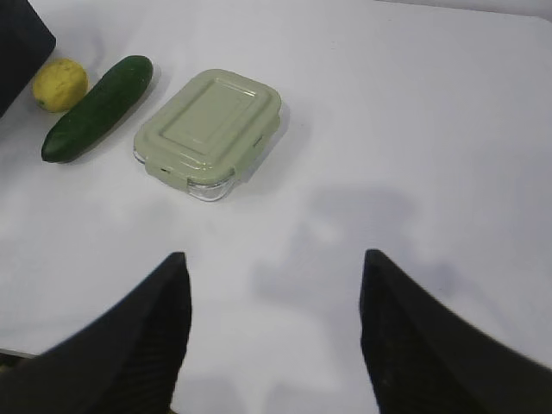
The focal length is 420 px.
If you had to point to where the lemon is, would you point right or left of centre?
left

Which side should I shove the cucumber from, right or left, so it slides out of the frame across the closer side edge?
right

